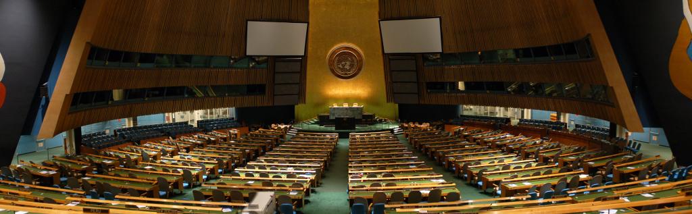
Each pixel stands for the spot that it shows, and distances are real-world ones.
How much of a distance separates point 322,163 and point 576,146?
1085 centimetres

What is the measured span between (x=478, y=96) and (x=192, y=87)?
57.0 ft

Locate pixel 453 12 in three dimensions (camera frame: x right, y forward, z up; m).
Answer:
(6.07, 23.73, 5.33)

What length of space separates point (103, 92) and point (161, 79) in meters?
3.48

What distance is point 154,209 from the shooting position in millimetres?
8633

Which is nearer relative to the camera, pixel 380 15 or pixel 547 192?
pixel 547 192

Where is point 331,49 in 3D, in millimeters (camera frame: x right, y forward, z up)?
(-1096, 31781, 4331)

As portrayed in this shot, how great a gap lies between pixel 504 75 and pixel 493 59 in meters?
1.33

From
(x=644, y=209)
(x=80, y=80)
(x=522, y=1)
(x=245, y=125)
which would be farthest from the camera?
(x=245, y=125)

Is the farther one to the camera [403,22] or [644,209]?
[403,22]

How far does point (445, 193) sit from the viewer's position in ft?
35.6

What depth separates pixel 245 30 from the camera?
24750 mm

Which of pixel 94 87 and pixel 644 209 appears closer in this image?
pixel 644 209

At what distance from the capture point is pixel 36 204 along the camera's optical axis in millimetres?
8125

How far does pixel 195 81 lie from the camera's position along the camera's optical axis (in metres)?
24.3

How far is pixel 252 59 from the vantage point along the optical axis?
26.8 m

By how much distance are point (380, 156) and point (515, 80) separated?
1005 cm

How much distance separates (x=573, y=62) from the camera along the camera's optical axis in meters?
17.8

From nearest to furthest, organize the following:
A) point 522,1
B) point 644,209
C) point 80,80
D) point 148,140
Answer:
point 644,209 < point 80,80 < point 522,1 < point 148,140

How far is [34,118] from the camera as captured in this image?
19.5m

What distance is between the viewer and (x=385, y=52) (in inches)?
1064

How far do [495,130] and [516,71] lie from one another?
642 centimetres

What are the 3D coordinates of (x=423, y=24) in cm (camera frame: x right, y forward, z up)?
(460, 2505, 490)
